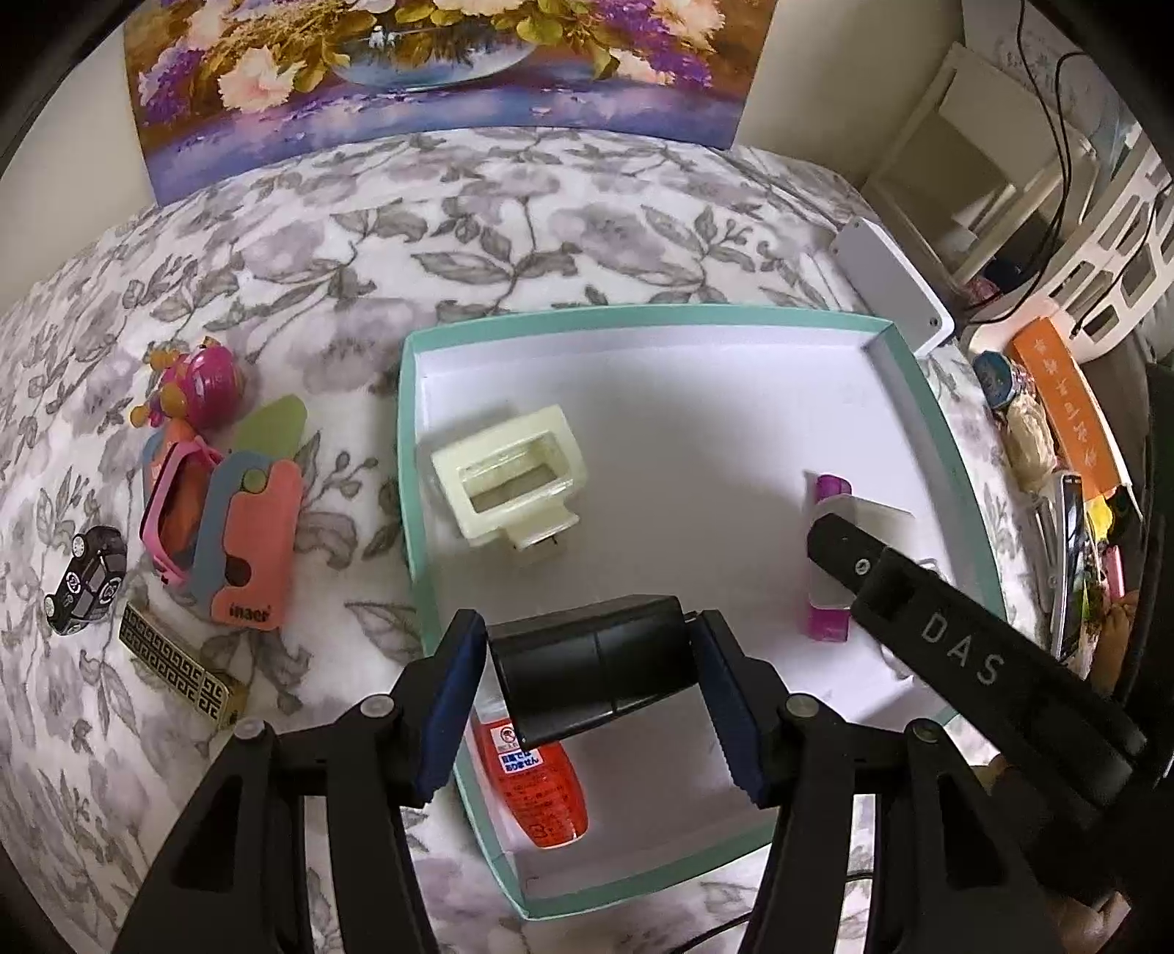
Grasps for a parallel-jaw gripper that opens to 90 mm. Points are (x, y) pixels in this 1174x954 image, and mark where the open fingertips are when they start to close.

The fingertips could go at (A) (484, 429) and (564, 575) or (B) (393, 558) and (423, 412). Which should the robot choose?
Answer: A

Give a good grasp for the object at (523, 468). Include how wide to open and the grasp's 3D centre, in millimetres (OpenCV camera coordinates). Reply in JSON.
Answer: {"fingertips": [[466, 434], [564, 580]], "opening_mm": 71, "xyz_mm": [-28, 0, 173]}

